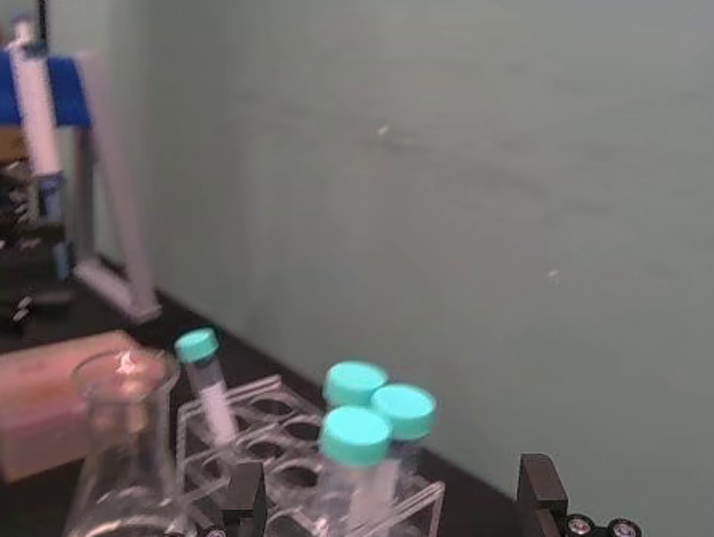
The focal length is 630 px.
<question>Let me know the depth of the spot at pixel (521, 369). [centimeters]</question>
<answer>86.6 centimeters.</answer>
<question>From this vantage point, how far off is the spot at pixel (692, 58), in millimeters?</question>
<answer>647 millimeters.</answer>
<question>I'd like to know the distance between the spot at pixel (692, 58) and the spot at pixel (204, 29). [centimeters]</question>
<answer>90.6 centimeters.</answer>
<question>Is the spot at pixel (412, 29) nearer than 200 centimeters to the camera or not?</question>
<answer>Yes.</answer>
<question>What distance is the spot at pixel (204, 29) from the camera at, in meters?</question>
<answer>1.228 meters.</answer>
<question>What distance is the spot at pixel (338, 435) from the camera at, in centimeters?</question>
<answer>30.3 centimeters.</answer>
